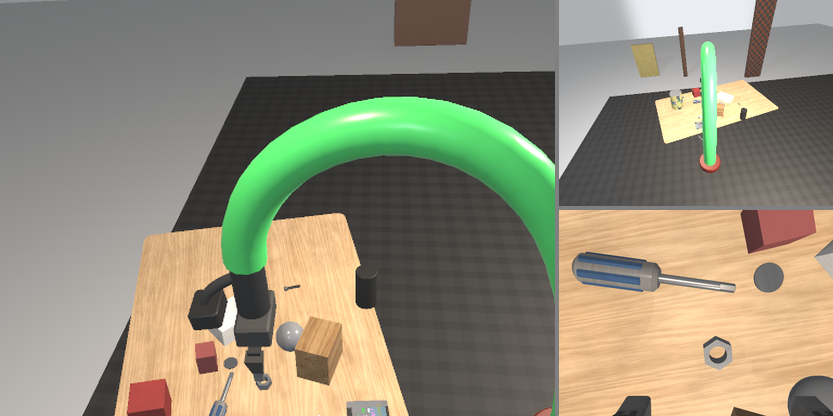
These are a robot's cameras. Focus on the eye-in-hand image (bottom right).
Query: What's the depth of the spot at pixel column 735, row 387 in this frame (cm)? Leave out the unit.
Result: 15.6
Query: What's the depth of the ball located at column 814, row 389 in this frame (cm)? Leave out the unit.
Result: 12.7
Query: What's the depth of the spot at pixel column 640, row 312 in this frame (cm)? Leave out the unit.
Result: 14.8
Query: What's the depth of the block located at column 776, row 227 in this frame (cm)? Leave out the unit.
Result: 10.7
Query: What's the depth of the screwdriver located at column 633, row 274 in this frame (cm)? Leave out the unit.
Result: 12.5
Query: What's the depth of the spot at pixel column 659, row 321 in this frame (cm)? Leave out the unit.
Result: 14.9
